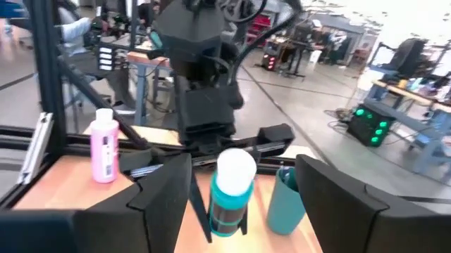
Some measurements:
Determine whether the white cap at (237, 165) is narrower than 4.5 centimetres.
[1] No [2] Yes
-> 2
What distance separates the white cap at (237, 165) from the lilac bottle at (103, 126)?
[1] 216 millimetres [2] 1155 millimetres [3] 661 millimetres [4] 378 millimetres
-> 4
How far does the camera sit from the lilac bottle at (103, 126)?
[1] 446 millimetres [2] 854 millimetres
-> 1
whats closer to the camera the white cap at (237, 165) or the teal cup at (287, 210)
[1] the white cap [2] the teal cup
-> 1
